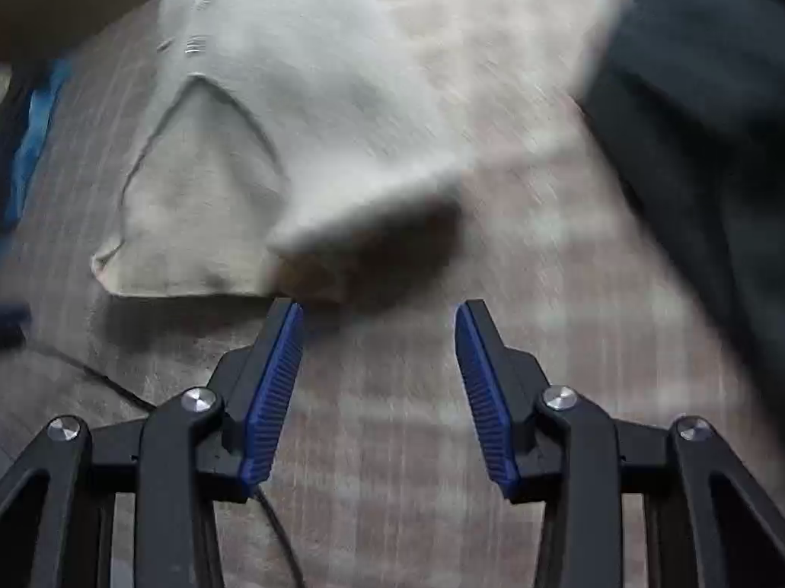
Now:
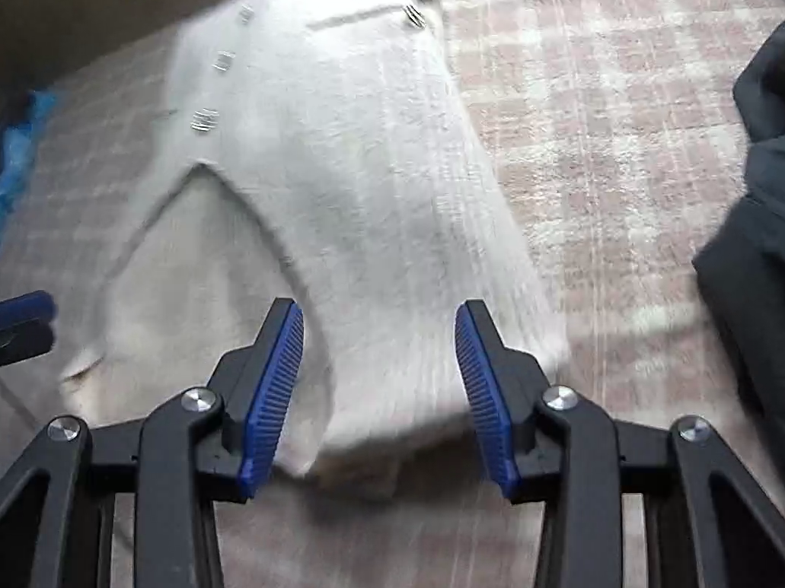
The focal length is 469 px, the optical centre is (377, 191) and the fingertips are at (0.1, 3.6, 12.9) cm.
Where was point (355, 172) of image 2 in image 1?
[309, 64]
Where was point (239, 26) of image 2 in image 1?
out of view
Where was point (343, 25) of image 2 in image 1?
out of view
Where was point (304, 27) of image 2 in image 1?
out of view
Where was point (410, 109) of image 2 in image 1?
[345, 14]
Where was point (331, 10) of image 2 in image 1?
out of view
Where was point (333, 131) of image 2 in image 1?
[291, 37]
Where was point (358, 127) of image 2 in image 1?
[308, 32]
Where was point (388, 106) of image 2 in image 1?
[329, 13]
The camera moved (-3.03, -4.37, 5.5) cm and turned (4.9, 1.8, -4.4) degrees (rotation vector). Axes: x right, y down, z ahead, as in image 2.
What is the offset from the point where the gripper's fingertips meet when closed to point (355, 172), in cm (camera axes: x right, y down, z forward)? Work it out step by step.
Match in image 1: (309, 64)
Lens distortion: too large to triangulate
Depth by eye ~ 16.6 cm
Right of the camera = (x - centre x) * depth / focal length = (355 - 377) * 16.6 / 469 = -0.8 cm
Down from the camera = (y - centre y) * depth / focal length = (172 - 191) * 16.6 / 469 = -0.7 cm
From the fingertips = (right, down, depth) - fingertips = (-0.8, -0.7, 16.6) - (0.1, 3.6, 12.9) = (-0.9, -4.3, 3.7) cm
Would the fingertips close on that exact spot? no
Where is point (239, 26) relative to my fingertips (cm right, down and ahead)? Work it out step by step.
Match in image 1: out of view, so can't triangulate
Depth by eye ~ 21.7 cm
Right of the camera ~ -6.9 cm
Down from the camera ~ -8.3 cm
From the fingertips = (right, down, depth) - fingertips = (-6.9, -8.3, 21.7) - (0.1, 3.6, 12.9) = (-7.0, -11.9, 8.8) cm
Would the fingertips close on that exact spot? no
